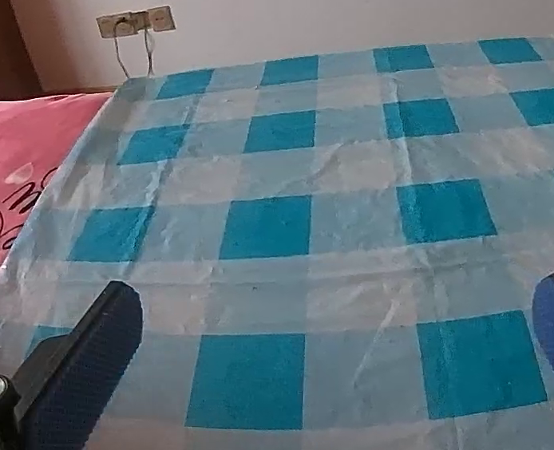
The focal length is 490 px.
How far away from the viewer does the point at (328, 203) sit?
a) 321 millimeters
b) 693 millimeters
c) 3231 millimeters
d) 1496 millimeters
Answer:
a
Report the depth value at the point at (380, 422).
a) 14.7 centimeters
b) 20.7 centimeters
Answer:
b
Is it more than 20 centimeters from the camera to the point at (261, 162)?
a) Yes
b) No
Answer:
a
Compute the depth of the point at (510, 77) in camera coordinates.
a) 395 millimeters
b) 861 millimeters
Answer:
a
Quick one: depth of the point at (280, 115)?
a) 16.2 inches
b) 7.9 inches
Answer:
a
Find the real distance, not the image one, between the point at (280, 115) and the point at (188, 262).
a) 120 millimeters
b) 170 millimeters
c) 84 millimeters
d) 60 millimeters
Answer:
b
